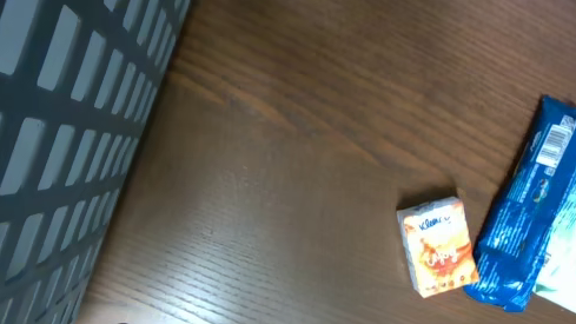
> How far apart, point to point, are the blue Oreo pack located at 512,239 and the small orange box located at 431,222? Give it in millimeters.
~79 mm
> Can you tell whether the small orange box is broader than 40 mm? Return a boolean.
True
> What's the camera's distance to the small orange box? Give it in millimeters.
~312 mm
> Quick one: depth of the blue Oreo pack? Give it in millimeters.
~329 mm
